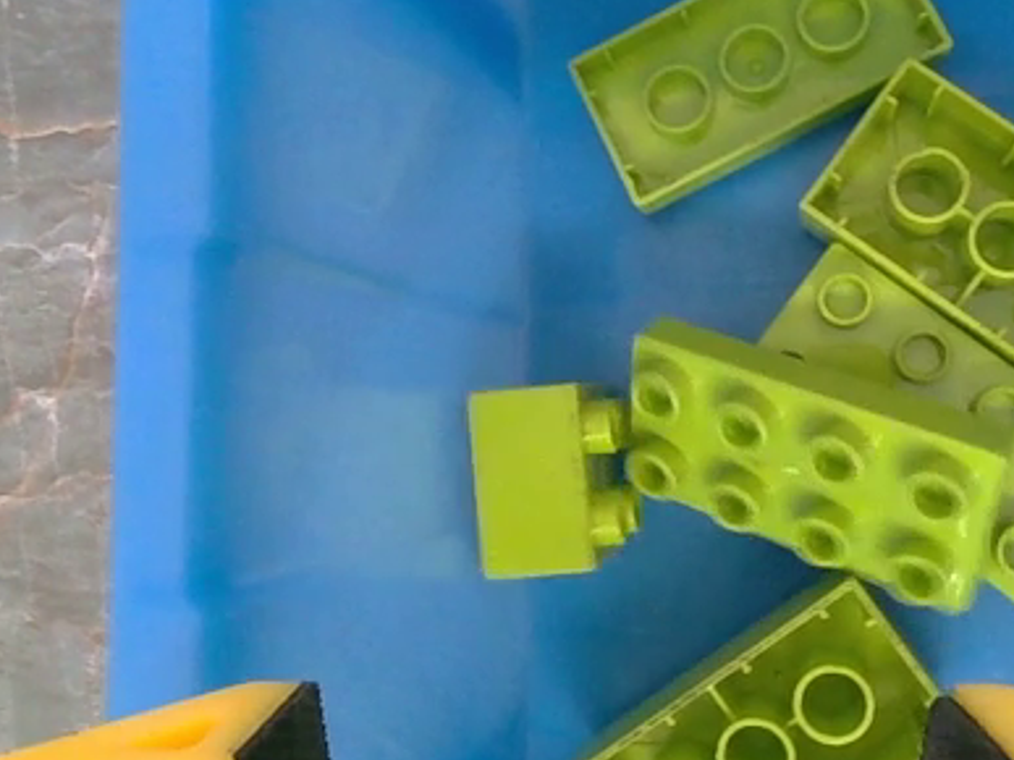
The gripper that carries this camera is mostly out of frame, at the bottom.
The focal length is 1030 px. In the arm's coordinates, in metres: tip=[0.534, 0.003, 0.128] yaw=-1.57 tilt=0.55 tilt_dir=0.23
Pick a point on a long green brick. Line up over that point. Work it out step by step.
Long green brick: pixel (789, 729)
Spot straight below the gripper: (707, 575)
Error right in the picture ≈ 0.015 m
Error up in the picture ≈ -0.023 m
Picture right, in the arm's axes = (cos(yaw), sin(yaw)) = (cos(-1.57), sin(-1.57)) = (0.001, -1.000)
Picture up, in the arm's axes = (-sin(yaw), cos(yaw)) = (1.000, 0.001)
Move = error right × picture right + error up × picture up = 0.015 × (0.001, -1.000) + (-0.023) × (1.000, 0.001) = (-0.023, -0.015) m
Target = tip + move = (0.534, 0.003) + (-0.023, -0.015) = (0.511, -0.012) m
Distance to move = √((-0.023)² + (-0.015)²) = 0.027 m
Already lined up (within 0.02 m)? 0.027 ≥ 0.02, so no
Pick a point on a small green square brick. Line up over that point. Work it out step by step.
Small green square brick: pixel (546, 441)
Spot straight below the gripper: (707, 575)
Error right in the picture ≈ -0.024 m
Error up in the picture ≈ 0.026 m
Picture right, in the arm's axes = (cos(yaw), sin(yaw)) = (cos(-1.57), sin(-1.57)) = (0.001, -1.000)
Picture up, in the arm's axes = (-sin(yaw), cos(yaw)) = (1.000, 0.001)
Move = error right × picture right + error up × picture up = -0.024 × (0.001, -1.000) + 0.026 × (1.000, 0.001) = (0.026, 0.024) m
Target = tip + move = (0.534, 0.003) + (0.026, 0.024) = (0.560, 0.027) m
Distance to move = √(0.026² + 0.024²) = 0.035 m
Already lined up (within 0.02 m)? 0.035 ≥ 0.02, so no
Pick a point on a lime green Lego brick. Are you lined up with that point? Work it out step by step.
Lime green Lego brick: pixel (695, 93)
Spot straight below the gripper: (707, 575)
Error right in the picture ≈ 0.001 m
Error up in the picture ≈ 0.091 m
Picture right, in the arm's axes = (cos(yaw), sin(yaw)) = (cos(-1.57), sin(-1.57)) = (0.001, -1.000)
Picture up, in the arm's axes = (-sin(yaw), cos(yaw)) = (1.000, 0.001)
Move = error right × picture right + error up × picture up = 0.001 × (0.001, -1.000) + 0.091 × (1.000, 0.001) = (0.091, -0.001) m
Target = tip + move = (0.534, 0.003) + (0.091, -0.001) = (0.625, 0.002) m
Distance to move = √(0.091² + (-0.001)²) = 0.091 m
Lined up (within 0.02 m)? 0.091 ≥ 0.02, so no
